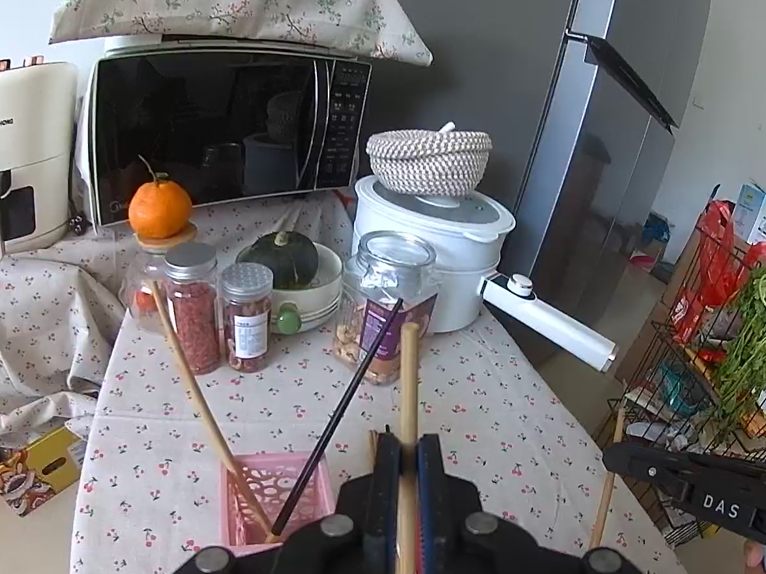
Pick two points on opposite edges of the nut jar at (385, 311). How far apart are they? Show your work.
True size ≈ 17.9 cm
Endpoints: (375, 383), (398, 232)
Size in pixels = √((398 - 375)² + (383 - 232)²) = 153 px
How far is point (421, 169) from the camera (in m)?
0.48
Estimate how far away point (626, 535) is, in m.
0.36
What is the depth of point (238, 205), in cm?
60.4
